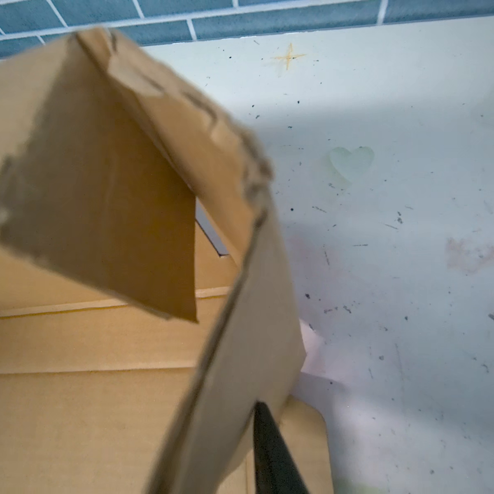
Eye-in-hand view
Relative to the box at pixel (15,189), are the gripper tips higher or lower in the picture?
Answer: lower
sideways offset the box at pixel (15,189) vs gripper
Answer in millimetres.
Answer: left by 38
